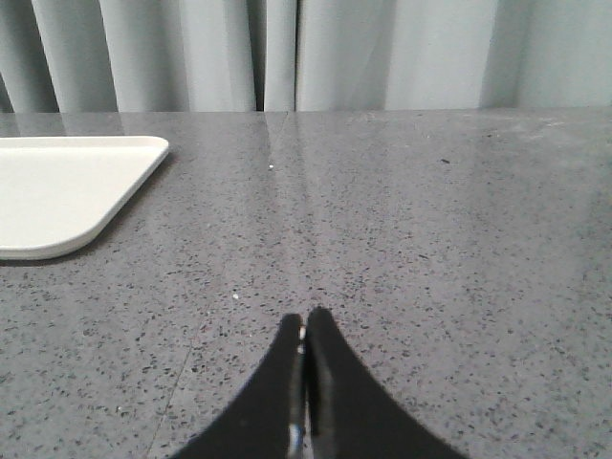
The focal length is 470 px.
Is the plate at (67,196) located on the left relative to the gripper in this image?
Yes
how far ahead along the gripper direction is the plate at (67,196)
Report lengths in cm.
Around 27.1 cm to go.
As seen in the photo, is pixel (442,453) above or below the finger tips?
Pixel (442,453) appears below the finger tips in the photo.
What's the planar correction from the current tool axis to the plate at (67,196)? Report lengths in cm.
Move the gripper 19.4 cm left and 4.6 cm down.
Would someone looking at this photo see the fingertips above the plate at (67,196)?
No.
